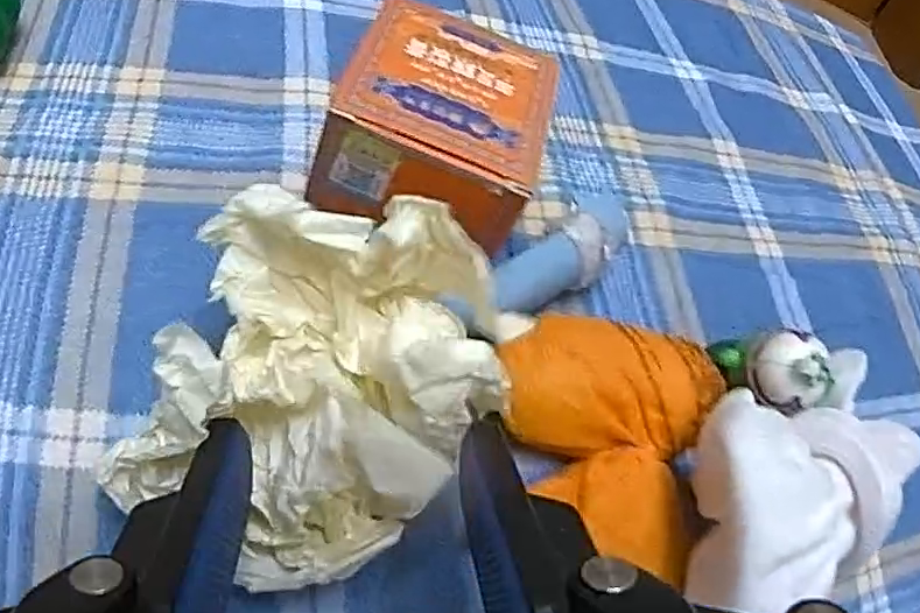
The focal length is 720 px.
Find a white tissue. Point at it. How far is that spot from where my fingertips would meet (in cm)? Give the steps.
Where the fingertips would meet: pixel (363, 444), depth ≈ 13.1 cm
White tissue: pixel (357, 382), depth ≈ 12.0 cm
Ahead = object depth - fingertip depth = 12.0 - 13.1 = -1.1 cm
Right of the fingertips ≈ -0.1 cm
Down from the fingertips ≈ -1.4 cm
Distance = √(ahead² + right² + down²) = √((-1.1)² + (-0.1)² + (-1.4)²) = 1.8 cm
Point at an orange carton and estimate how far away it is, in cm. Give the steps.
Position in the image: (441, 108)
Edges: (332, 94), (542, 153)
Size in pixels = √((542 - 332)² + (153 - 94)²) = 218 px
Physical size ≈ 4.4 cm
Distance = focal length × physical size / size in pixels = 720 × 4.4 / 218 = 14.5 cm
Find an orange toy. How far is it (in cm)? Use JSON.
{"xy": [616, 399], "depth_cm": 13.6}
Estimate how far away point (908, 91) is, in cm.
165.9
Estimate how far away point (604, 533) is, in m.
0.129
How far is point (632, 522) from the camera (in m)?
0.130
